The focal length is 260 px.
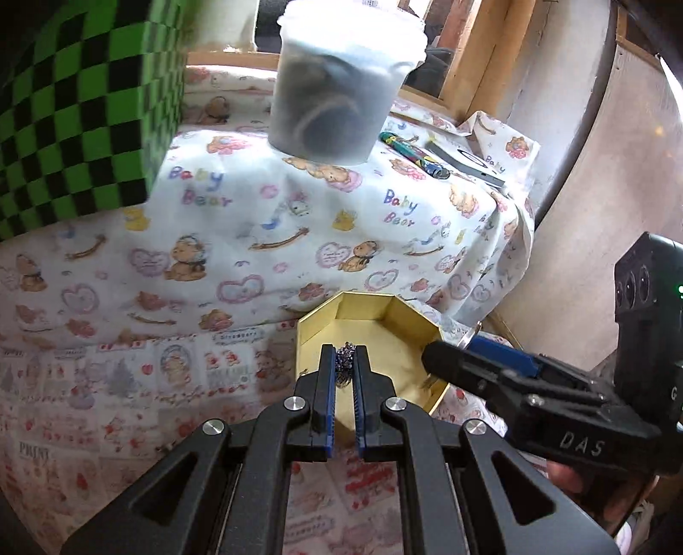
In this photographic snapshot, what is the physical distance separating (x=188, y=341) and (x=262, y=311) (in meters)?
0.07

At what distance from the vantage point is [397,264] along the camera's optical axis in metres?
0.24

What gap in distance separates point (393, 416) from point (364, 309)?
0.17 m

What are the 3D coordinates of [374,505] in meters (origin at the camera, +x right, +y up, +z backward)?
(0.025, -0.160, -0.140)

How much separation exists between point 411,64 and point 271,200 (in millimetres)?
124

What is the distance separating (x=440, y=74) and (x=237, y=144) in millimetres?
338

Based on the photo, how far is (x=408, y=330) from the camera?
0.781ft

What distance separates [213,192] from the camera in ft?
0.39

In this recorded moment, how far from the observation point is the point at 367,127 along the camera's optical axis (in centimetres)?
14.5

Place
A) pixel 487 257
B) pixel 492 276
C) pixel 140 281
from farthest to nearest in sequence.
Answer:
pixel 492 276 → pixel 487 257 → pixel 140 281

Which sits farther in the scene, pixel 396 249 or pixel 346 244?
pixel 396 249

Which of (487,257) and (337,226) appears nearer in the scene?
(337,226)

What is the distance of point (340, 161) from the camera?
15.6cm

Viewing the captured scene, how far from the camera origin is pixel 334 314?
0.24 meters

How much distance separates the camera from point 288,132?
14.1cm

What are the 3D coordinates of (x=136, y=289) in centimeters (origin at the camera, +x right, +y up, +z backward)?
(-14.1, -0.3, -14.1)

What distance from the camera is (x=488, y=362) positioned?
10.5 centimetres

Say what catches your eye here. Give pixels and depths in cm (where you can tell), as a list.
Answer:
- colourful lighter (414, 155): 20.5 cm
- green-and-black checkered box (77, 119)
